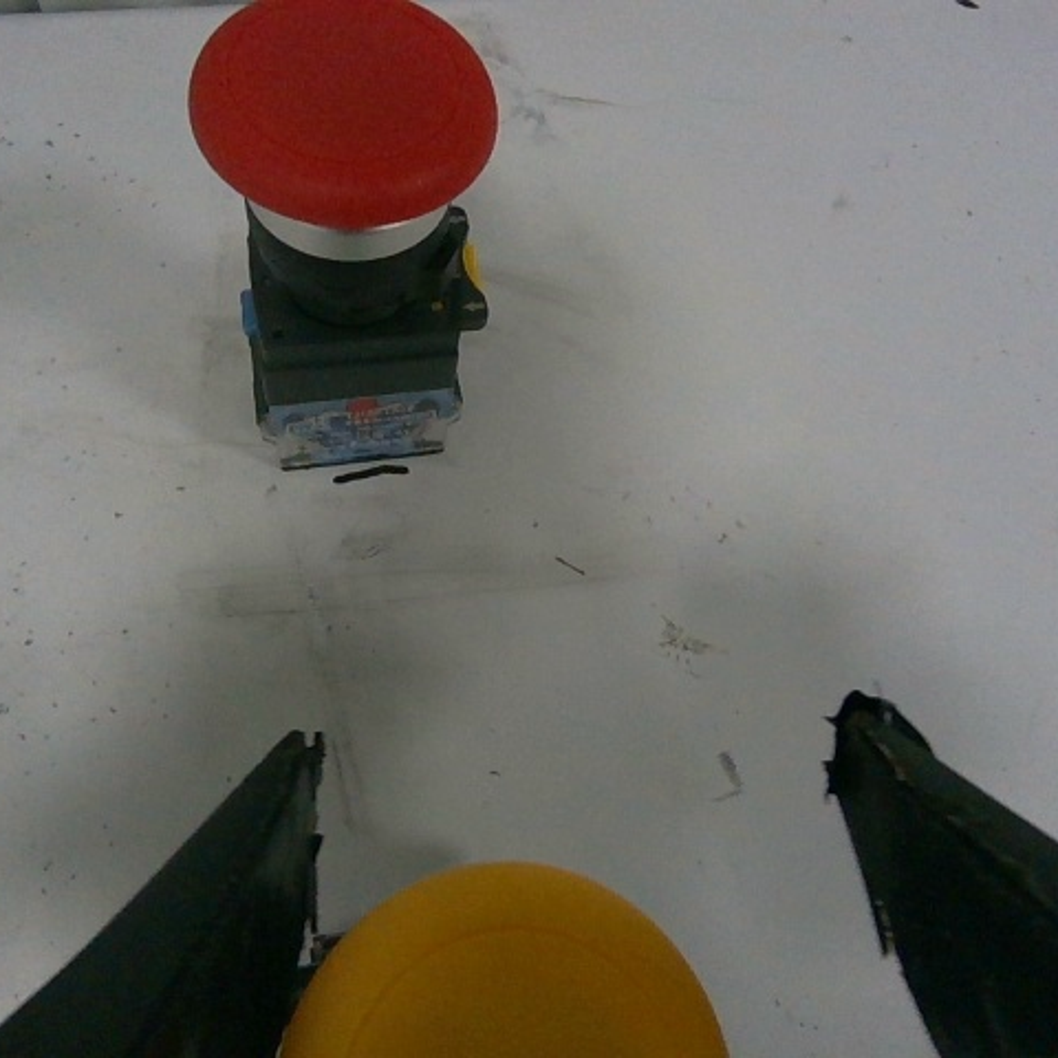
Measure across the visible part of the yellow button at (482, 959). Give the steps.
True size ≈ 3.2 cm
Endpoints: (325, 959), (686, 959)
Apparent size = 686 - 325 = 361 px
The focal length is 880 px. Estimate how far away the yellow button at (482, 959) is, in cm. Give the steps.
Depth = focal length · true size / apparent size = 880 · 3.2 / 361 = 7.8 cm
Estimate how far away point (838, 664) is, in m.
0.167
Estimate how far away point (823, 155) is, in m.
0.219
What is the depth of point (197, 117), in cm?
10.7
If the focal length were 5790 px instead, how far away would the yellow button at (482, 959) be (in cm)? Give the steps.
Depth = focal length · true size / apparent size = 5790 · 3.2 / 361 = 51.3 cm
